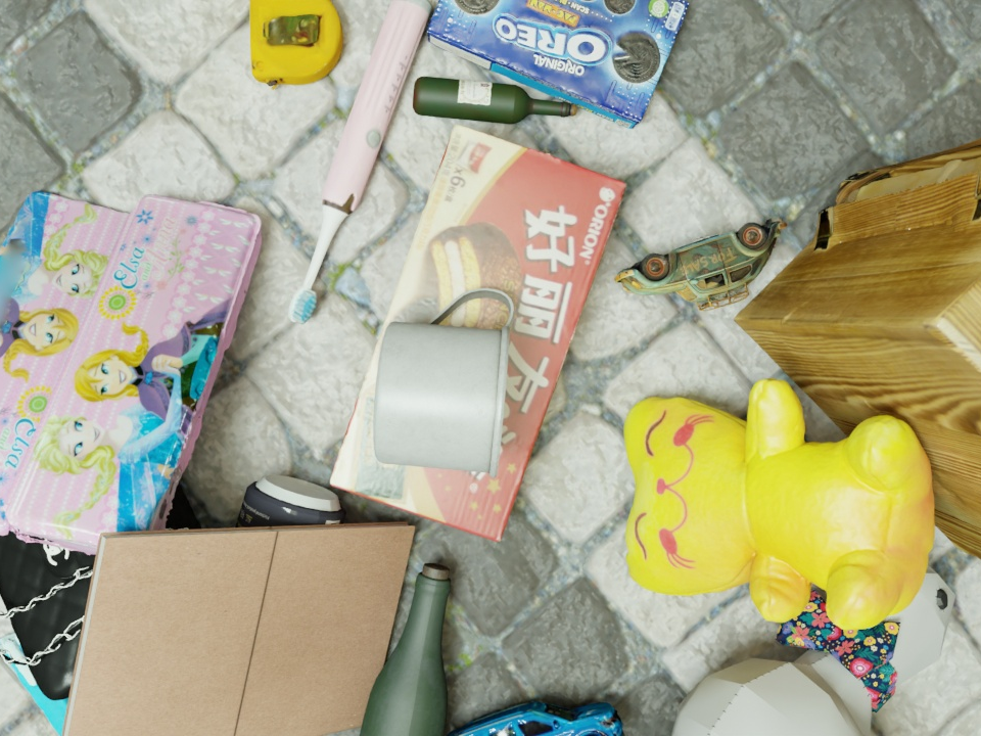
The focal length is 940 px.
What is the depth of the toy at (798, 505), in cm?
55.1
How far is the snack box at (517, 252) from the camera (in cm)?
59.4
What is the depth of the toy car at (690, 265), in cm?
60.0
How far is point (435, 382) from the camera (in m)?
0.494
